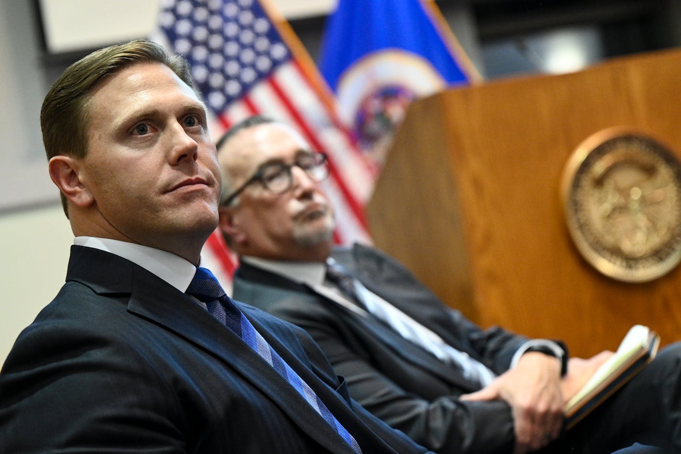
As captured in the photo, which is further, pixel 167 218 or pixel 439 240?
pixel 439 240

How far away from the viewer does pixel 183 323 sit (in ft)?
3.33

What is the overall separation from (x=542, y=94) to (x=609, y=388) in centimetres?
97

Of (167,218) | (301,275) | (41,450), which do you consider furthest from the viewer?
(301,275)

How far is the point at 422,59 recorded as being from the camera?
422 centimetres

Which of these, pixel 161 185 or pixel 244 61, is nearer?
pixel 161 185

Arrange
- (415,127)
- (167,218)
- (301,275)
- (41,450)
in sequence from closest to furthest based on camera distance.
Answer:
1. (41,450)
2. (167,218)
3. (301,275)
4. (415,127)

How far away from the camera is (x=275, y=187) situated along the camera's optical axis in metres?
2.08

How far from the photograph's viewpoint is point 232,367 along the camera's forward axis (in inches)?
39.6

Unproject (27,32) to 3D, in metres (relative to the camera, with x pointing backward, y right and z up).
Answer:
(-4.48, -1.94, 1.21)

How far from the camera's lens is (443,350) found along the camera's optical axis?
188 centimetres

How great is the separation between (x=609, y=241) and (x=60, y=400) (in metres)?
1.64

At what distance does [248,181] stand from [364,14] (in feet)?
7.96

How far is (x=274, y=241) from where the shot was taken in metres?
2.03

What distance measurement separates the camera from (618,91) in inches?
84.4

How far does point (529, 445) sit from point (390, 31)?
313 centimetres

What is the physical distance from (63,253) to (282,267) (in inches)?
86.9

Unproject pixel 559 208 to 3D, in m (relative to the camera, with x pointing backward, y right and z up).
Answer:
(-2.07, 0.63, 0.05)

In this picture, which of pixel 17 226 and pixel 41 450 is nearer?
pixel 41 450

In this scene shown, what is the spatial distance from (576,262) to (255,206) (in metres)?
0.93

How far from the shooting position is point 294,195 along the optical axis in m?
2.06

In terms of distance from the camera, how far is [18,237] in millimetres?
4051

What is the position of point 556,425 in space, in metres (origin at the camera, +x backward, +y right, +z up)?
(-1.52, 0.46, -0.42)
